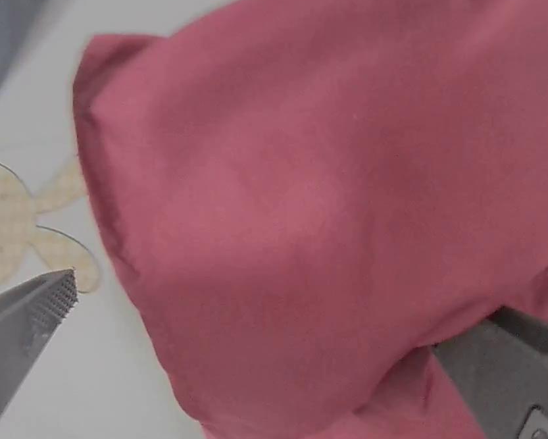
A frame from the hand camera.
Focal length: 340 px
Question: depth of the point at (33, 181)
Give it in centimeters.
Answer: 12.2 centimeters

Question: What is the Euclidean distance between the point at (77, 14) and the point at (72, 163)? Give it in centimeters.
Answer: 7.6 centimeters

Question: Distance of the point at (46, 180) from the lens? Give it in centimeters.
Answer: 12.1 centimeters

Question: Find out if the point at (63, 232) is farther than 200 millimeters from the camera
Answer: no

